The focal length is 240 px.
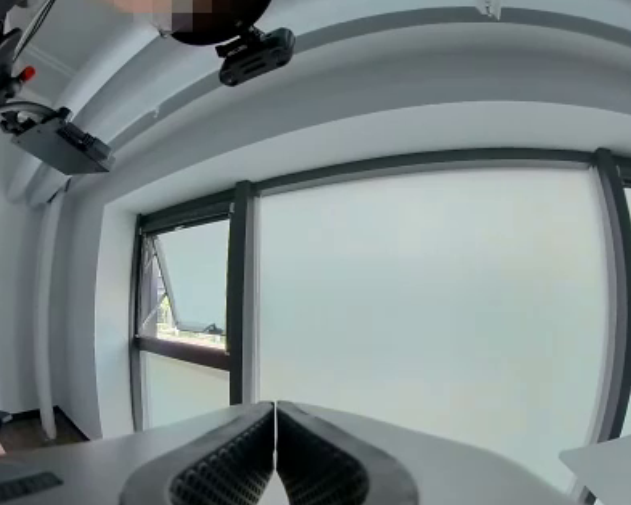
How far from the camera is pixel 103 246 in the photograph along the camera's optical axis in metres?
1.139

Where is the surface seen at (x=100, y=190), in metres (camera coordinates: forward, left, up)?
(1.219, 1.380, 0.456)

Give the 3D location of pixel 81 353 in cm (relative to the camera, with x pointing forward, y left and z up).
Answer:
(107.3, 154.0, -63.6)

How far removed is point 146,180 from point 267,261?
74.5 centimetres

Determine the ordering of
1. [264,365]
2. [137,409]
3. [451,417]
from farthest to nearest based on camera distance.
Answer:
[137,409]
[264,365]
[451,417]

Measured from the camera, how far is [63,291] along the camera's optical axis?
1.281 metres

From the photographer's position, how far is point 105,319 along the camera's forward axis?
1.092 m

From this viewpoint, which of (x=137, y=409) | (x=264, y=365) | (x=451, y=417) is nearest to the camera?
(x=451, y=417)

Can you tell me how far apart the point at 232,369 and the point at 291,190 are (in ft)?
2.872

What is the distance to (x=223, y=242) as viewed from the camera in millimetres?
1264

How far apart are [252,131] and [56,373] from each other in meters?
2.434

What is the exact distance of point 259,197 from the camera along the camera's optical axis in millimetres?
1176

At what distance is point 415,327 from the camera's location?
89.6 cm

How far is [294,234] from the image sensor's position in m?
1.109

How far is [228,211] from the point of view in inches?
45.49

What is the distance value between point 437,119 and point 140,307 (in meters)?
1.807

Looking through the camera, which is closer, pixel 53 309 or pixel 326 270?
pixel 326 270

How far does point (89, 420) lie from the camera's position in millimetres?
979

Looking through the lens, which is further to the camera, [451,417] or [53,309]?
[53,309]

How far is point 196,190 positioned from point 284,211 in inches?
19.26

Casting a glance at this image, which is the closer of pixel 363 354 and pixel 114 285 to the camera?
pixel 363 354

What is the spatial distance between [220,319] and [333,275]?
0.777 meters

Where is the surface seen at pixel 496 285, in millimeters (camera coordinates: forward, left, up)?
(836, -691, -106)
